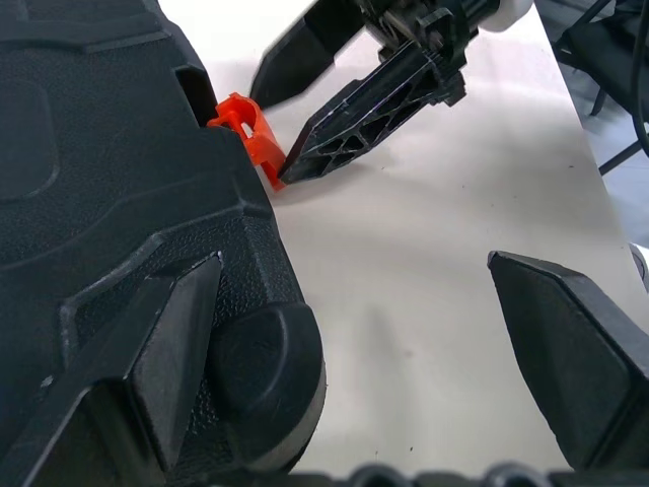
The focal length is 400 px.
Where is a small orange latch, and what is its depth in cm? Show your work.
Location: (237, 111)
Edge pixels: (220, 104), (283, 164)
Apparent size = sqrt((283 - 220)**2 + (164 - 104)**2) = 87 px
Real size ~ 3.5 cm
Depth = focal length * real size / apparent size = 400 * 3.5 / 87 = 16.1 cm
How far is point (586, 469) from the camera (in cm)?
6.8
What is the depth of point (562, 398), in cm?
7.5
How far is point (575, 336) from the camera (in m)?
0.070
